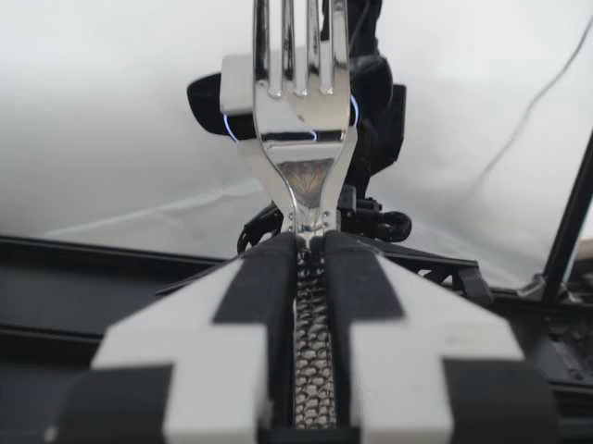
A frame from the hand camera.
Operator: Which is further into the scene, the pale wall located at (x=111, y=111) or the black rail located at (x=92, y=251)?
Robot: The farther one is the pale wall.
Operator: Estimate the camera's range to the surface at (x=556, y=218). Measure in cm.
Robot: About 77.0 cm from the camera.
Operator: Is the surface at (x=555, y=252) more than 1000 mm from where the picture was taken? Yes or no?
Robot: no
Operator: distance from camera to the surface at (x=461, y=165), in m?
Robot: I'd say 0.823 m.
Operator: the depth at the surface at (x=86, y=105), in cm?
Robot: Close to 82.1 cm.
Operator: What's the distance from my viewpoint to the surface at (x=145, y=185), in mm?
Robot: The depth is 868 mm.
